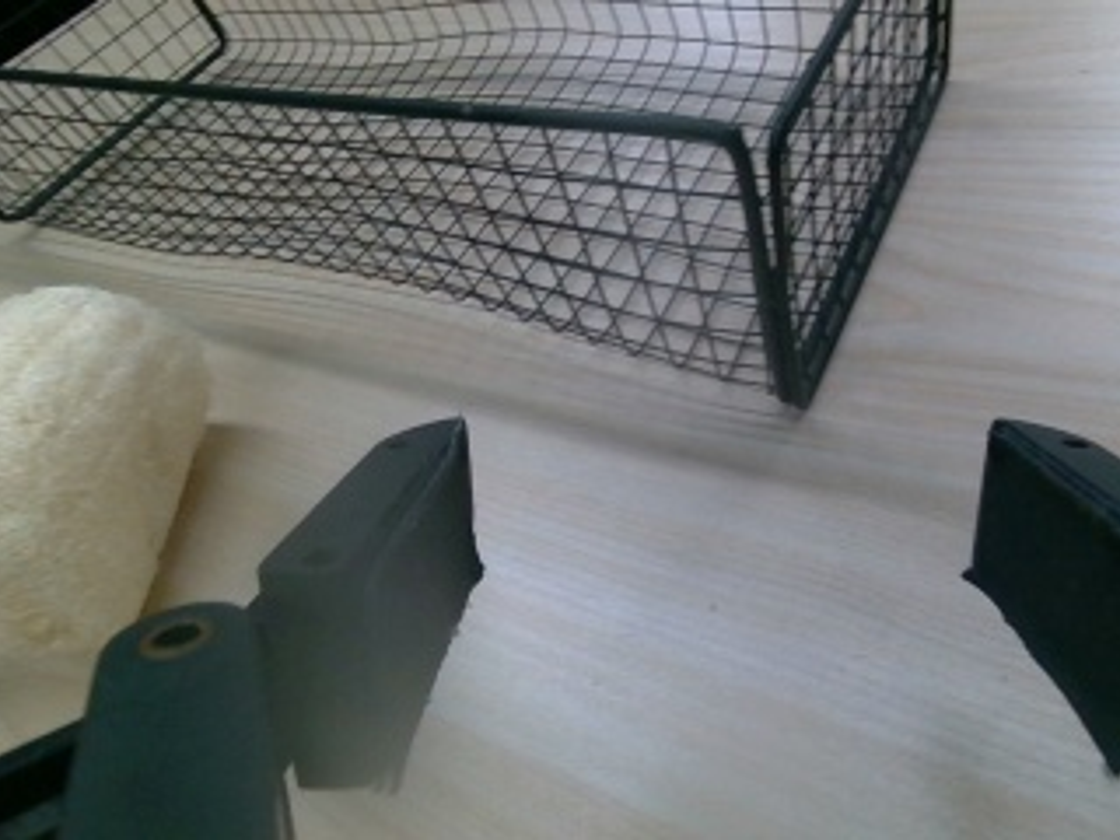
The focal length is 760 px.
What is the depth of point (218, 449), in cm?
22.4
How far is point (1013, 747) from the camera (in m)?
0.131
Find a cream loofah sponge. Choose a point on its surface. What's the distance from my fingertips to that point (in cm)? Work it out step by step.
Where the fingertips would meet: pixel (717, 463), depth ~ 11.2 cm
Cream loofah sponge: pixel (61, 393), depth ~ 17.2 cm
Forward = object depth - fingertip depth = 17.2 - 11.2 = 6.0 cm
Right of the fingertips ~ -14.4 cm
Down from the fingertips ~ -1.2 cm
Distance = sqrt(forward**2 + right**2 + down**2) = sqrt(6.0**2 + (-14.4)**2 + (-1.2)**2) = 15.6 cm
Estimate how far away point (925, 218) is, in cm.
21.1
